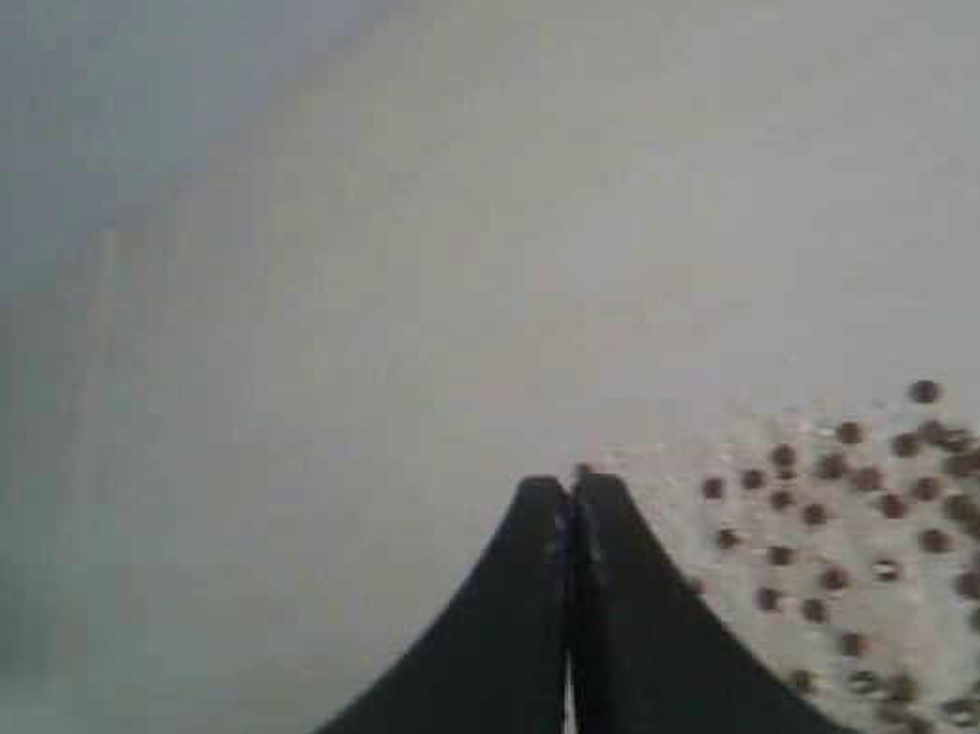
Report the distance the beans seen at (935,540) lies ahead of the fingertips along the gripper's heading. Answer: Roughly 0.151m ahead of the tips.
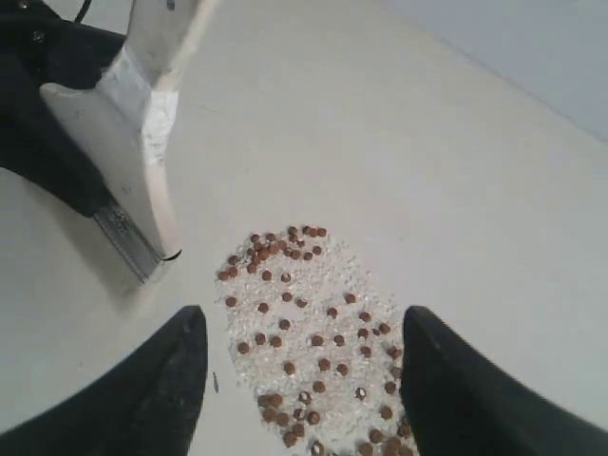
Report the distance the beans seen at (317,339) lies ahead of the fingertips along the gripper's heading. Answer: Roughly 0.180m ahead of the tips.
